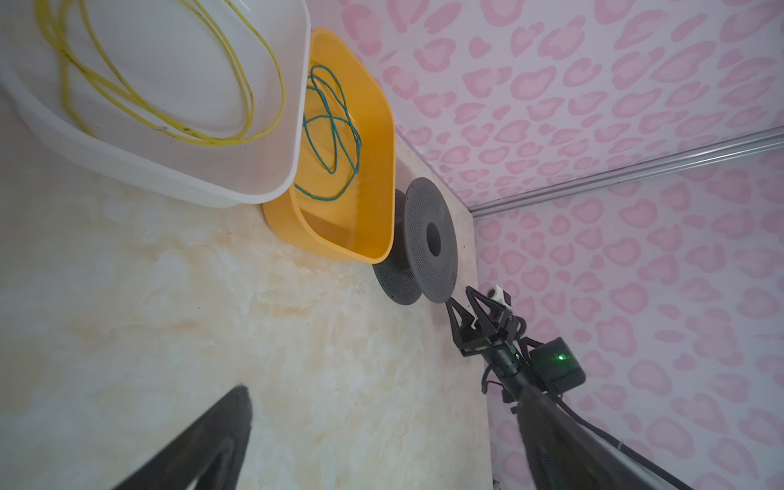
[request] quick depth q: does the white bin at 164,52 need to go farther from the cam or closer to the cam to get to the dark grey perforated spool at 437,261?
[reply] farther
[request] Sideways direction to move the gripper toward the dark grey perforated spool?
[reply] right
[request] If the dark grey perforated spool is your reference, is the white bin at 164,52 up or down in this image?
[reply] up
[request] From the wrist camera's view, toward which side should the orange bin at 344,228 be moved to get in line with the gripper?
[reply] right
